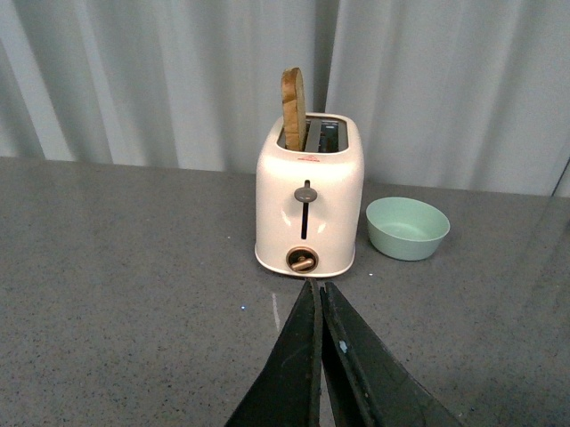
depth from camera for the mint-green bowl
(a) 1391mm (b) 575mm (c) 895mm (d) 370mm
Answer: b
Planning a pinch grasp on the mint-green bowl: how wide is it?
(a) 77mm (b) 114mm (c) 169mm (d) 252mm
Answer: b
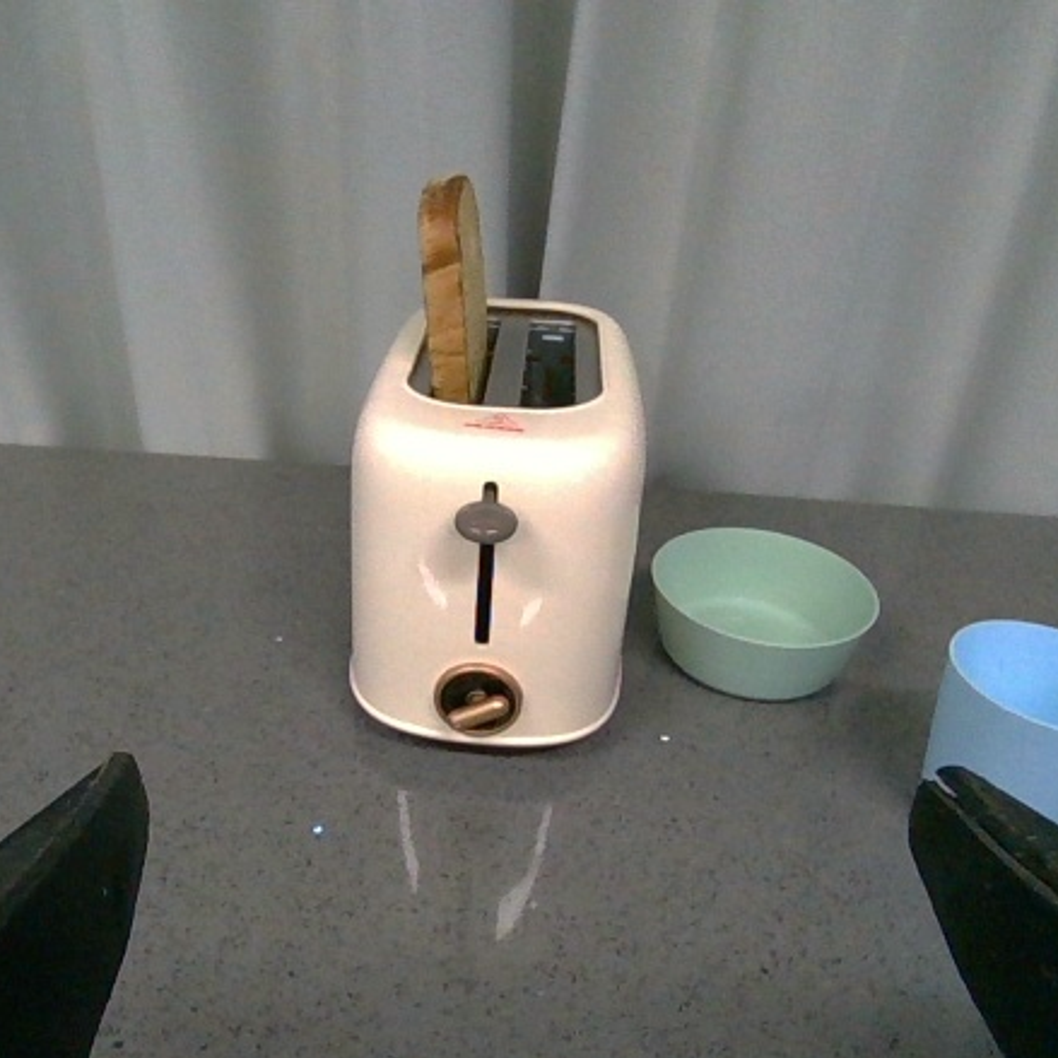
depth from camera for the mint-green bowl
(a) 358mm (b) 572mm (c) 916mm (d) 1466mm
Answer: b
Planning a pinch grasp on the toaster: how wide is it?
(a) 119mm (b) 196mm
Answer: a
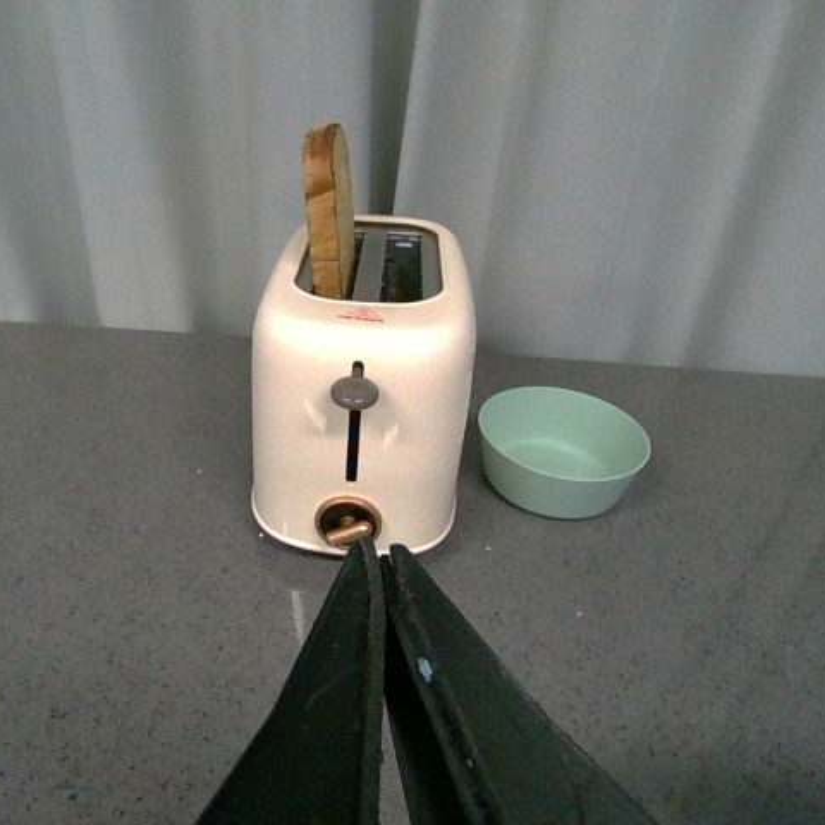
depth from camera for the bread slice
(a) 387mm (b) 239mm
Answer: a
